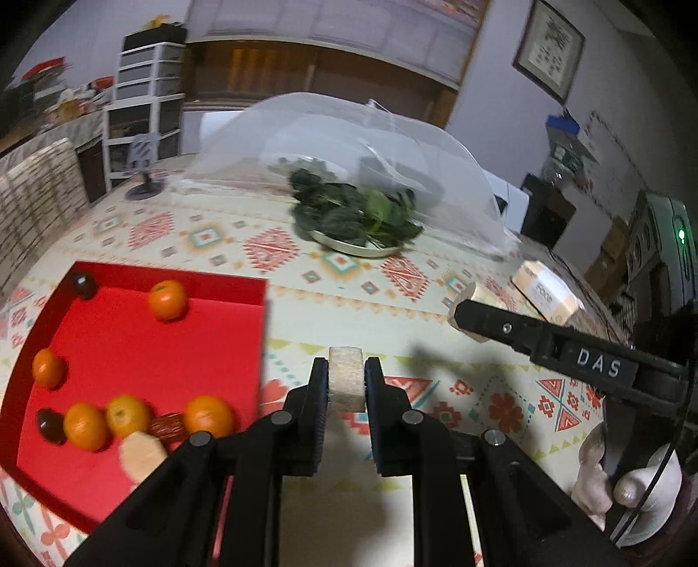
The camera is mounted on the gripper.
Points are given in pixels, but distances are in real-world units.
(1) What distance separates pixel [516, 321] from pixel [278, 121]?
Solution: Approximately 20.1 inches.
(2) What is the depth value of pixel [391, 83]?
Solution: Roughly 43.4 inches from the viewpoint.
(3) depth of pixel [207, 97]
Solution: Roughly 42.0 inches from the viewpoint.
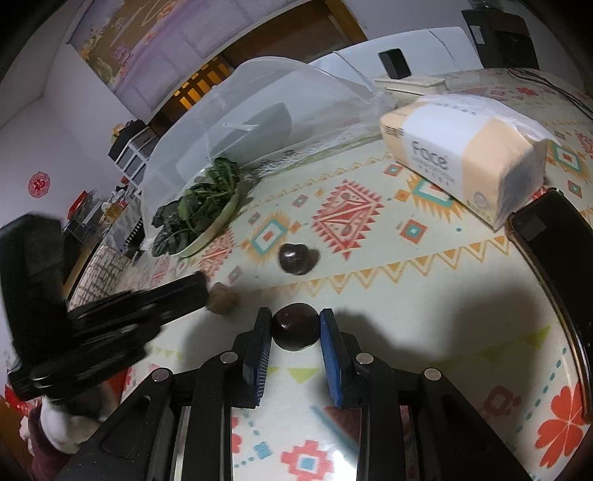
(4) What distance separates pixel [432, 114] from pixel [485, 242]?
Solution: Approximately 4.1 inches.
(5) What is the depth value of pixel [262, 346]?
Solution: Roughly 3.5 inches from the viewpoint.
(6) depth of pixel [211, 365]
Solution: Roughly 2.9 inches from the viewpoint.
